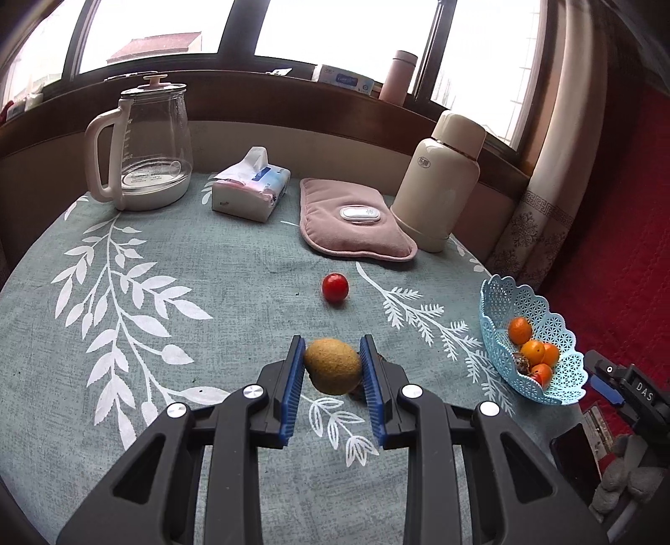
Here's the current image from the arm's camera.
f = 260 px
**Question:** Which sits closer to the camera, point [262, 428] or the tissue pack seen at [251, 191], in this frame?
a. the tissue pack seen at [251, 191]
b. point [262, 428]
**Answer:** b

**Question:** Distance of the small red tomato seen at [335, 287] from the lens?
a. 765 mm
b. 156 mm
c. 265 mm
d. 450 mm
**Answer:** c

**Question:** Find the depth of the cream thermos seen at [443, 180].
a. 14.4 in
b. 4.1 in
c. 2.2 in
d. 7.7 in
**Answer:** a

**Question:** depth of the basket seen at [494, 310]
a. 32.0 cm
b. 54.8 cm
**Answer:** a

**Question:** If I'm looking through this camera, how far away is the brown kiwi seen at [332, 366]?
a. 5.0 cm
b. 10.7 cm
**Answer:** b

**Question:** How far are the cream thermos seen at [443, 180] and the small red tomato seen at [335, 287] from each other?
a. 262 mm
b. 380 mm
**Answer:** a

